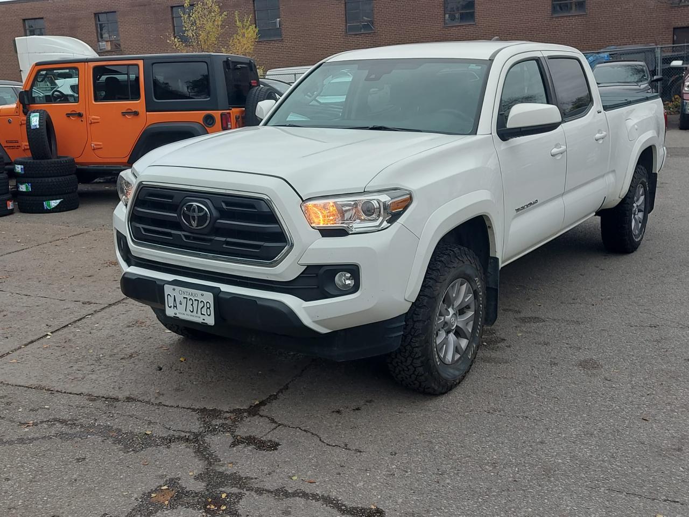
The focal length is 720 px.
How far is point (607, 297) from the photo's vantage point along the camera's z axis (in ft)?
18.4

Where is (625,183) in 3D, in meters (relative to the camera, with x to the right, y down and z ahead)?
(2.38, -0.63, 6.11)

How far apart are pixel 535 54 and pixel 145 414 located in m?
3.52

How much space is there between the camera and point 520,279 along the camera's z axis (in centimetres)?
613

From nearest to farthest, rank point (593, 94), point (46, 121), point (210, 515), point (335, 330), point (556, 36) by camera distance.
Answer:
point (210, 515)
point (335, 330)
point (593, 94)
point (46, 121)
point (556, 36)

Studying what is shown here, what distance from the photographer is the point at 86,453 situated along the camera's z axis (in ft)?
11.1

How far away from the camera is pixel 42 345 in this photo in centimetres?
482

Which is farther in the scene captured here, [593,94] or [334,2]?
[334,2]

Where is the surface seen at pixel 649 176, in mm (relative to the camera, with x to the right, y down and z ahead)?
(2940, -785, 6941)

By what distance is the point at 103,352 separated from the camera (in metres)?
4.70

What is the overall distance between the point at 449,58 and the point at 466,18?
27.0 metres

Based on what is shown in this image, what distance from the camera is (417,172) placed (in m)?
3.57

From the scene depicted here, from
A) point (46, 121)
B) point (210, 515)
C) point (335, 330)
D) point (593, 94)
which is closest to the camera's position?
point (210, 515)

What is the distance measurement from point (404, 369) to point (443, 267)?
1.85 ft

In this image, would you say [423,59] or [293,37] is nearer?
[423,59]

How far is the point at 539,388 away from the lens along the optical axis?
403 cm

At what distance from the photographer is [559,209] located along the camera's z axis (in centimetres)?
504

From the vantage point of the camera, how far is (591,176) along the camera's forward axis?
18.1 ft

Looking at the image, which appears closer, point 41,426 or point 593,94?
point 41,426

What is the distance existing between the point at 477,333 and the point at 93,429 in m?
2.14

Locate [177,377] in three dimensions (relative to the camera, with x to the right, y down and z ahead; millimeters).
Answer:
(-996, 707, 4297)

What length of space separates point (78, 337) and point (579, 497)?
3.47 meters

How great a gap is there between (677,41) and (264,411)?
2917 centimetres
